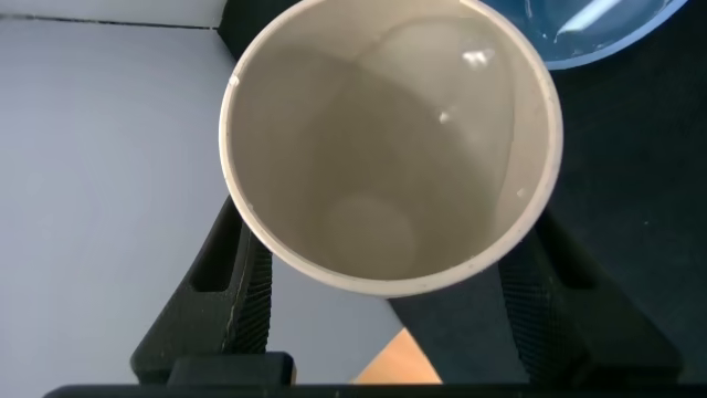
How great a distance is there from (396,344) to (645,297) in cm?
21.3

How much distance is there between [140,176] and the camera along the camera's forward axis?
29.3cm

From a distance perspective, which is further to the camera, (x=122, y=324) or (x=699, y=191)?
(x=122, y=324)

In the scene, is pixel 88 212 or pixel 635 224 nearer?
pixel 635 224

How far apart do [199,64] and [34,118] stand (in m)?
0.157

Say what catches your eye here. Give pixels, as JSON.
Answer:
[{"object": "cream cup", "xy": [392, 144]}]

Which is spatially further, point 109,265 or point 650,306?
point 109,265

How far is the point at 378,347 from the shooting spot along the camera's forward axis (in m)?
0.329

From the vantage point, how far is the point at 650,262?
0.674 ft

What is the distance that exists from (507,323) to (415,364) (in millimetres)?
115

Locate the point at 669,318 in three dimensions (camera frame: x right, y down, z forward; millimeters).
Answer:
(189, 71, 207)

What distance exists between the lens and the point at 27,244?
0.235 m

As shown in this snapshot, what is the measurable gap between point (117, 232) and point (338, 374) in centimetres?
20.8

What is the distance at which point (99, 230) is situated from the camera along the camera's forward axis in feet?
0.855

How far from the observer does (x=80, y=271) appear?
0.243m

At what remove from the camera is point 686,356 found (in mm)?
206

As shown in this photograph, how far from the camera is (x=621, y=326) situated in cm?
7.0

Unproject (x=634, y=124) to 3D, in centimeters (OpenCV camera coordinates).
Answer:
(15.8, -4.0, 19.3)
